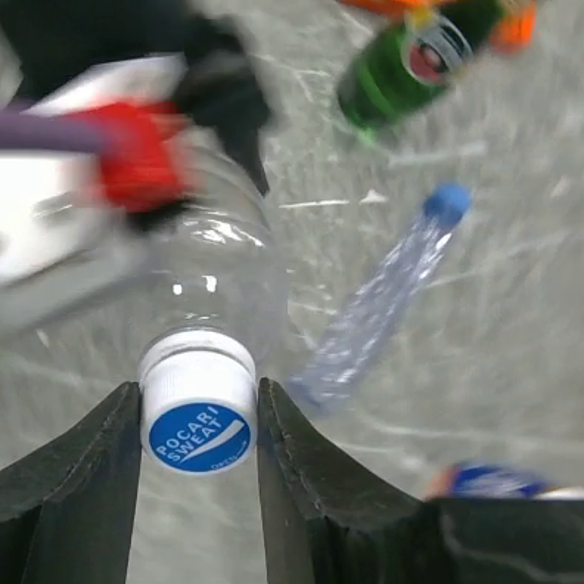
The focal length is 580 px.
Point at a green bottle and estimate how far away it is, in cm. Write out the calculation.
Position in the image: (409, 64)
Edges: (412, 10), (467, 64)
Apparent span = √((467 - 412)² + (64 - 10)²) = 77 px
Actual span ≈ 5.2 cm
Distance = focal length × actual span / apparent span = 580 × 5.2 / 77 = 39.2 cm
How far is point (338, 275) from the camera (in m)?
0.489
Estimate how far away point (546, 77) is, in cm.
53.6
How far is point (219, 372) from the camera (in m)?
0.135
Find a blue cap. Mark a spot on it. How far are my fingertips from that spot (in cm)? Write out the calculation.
Where the fingertips would meet: at (198, 394), depth ≈ 14.9 cm
Blue cap: at (449, 201), depth ≈ 47.9 cm
Forward = object depth - fingertip depth = 47.9 - 14.9 = 33.0 cm
Right of the fingertips ≈ 19.6 cm
Down from the fingertips ≈ -11.9 cm
Total distance = √(forward² + right² + down²) = √(33.0² + 19.6² + (-11.9)²) = 40.2 cm
